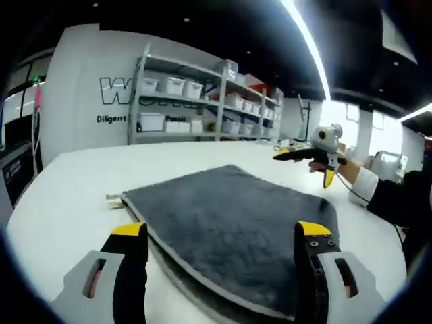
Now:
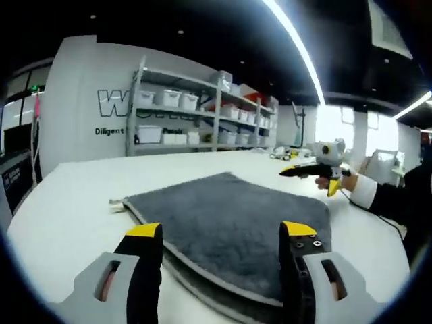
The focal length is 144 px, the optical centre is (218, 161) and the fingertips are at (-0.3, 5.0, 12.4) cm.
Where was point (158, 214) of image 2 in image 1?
[156, 211]
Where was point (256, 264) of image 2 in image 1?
[262, 273]
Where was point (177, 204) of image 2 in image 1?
[176, 200]
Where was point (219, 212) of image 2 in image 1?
[222, 210]
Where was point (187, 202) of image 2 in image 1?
[188, 197]
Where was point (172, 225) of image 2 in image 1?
[170, 224]
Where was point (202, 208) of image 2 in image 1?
[203, 205]
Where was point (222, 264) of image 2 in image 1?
[226, 273]
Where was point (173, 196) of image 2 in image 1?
[174, 191]
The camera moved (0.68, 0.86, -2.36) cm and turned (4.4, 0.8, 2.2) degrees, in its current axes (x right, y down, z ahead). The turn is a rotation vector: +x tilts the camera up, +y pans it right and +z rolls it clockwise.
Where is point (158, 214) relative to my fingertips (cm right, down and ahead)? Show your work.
Same point in image 1: (156, 211)
Lens distortion: significant, but it mostly cancels in the depth
Corrected for the turn = (156, 211) rotated by (-4.4, -0.8, -2.2) degrees = (154, 227)
Shift in y = 227 - 214 = 13 px
Pixels from centre = 227 - 161 = 66 px
Depth = (focal length * move down - pixels from centre * move ahead) / shift = (144 * 0.86 - 66 * (-2.36)) / 13 = (123.84 - (-155.76)) / 13 = 279.6 / 13 = 21.5 cm
Right of the camera ≈ -10.0 cm
Down from the camera ≈ 9.0 cm
Offset = (right, down, depth) - fingertips = (-10.0, 9.0, 21.5) - (-0.3, 5.0, 12.4) = (-9.7, 4.0, 9.1) cm
Would the fingertips close on that exact spot? no
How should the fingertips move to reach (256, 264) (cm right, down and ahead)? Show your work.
Same point in image 1: (262, 273)
Lens distortion: too large to triangulate
Depth ≈ 12.9 cm
Right of the camera ≈ 4.4 cm
Down from the camera ≈ 11.8 cm
Offset = (right, down, depth) - fingertips = (4.4, 11.8, 12.9) - (-0.3, 5.0, 12.4) = (4.7, 6.8, 0.5) cm
Would the fingertips close on that exact spot? no
